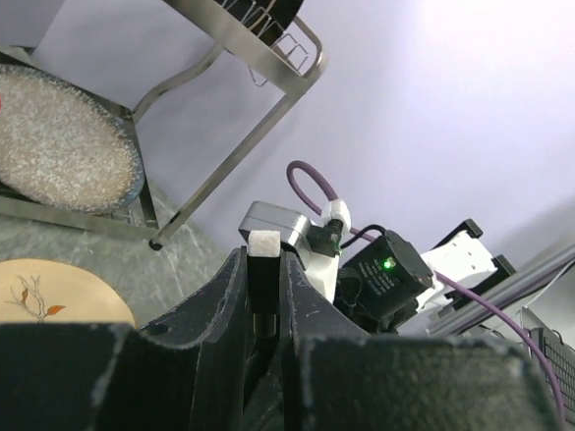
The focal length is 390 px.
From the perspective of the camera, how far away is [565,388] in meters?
0.651

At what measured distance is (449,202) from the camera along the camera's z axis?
0.760 m

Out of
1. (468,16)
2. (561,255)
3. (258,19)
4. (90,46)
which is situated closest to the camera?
(258,19)

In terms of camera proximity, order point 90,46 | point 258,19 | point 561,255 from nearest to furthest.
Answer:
point 258,19 < point 561,255 < point 90,46

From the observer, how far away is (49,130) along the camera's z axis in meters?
0.573

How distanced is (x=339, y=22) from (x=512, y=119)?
0.359 meters

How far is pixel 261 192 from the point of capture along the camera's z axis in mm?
804

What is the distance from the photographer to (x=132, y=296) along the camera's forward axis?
542 millimetres

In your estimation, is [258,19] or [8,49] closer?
[258,19]

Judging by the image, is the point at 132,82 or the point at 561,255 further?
the point at 132,82

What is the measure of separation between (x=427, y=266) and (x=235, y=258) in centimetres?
23.5

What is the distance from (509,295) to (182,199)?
68.9 centimetres

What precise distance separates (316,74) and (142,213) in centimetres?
35.3

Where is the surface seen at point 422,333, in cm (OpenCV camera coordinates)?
(29.0, 25.5, 83.2)

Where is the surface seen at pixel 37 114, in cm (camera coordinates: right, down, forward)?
(-37.9, -15.4, 57.2)

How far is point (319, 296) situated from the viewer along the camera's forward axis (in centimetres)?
9.7

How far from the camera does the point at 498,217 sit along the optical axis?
2.480 ft

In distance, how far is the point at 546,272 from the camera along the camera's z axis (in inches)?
28.20

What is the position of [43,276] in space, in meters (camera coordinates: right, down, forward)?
(-0.284, 0.071, 0.440)

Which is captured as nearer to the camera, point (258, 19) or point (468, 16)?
point (258, 19)

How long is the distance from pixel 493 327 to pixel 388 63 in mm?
565

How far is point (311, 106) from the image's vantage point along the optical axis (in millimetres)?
736

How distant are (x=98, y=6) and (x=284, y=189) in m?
0.512
